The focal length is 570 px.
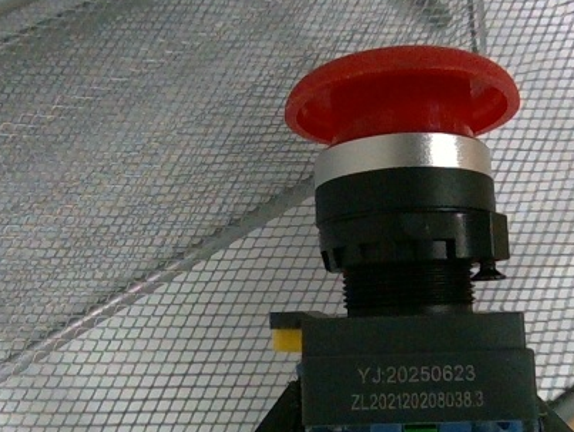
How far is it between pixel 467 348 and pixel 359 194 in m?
0.026

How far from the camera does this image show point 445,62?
8.0 cm

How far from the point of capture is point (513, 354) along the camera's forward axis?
7.3 cm

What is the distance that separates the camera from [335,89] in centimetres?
8.5

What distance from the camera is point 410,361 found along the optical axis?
0.074 meters

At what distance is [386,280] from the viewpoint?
8.0 centimetres

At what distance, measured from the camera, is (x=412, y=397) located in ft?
0.239

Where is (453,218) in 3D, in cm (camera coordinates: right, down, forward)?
(2.4, 0.0, 7.9)

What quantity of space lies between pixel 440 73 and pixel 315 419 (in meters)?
0.051

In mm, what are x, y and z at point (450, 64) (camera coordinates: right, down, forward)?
(23, -21, 79)

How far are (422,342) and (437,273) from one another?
11 millimetres

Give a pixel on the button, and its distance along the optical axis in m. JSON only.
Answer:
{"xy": [403, 273], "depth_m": 0.080}

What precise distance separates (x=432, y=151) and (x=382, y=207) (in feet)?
0.035

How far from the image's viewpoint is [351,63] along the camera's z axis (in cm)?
8.2

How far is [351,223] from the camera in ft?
0.268
